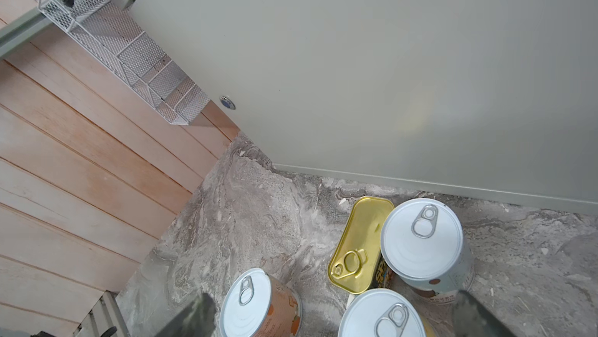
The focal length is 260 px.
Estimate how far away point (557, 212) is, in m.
0.24
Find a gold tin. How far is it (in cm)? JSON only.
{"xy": [360, 244], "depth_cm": 28.0}
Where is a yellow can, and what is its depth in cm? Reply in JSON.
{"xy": [382, 336], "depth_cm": 20.7}
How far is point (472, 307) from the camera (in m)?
0.08
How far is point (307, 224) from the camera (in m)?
0.41
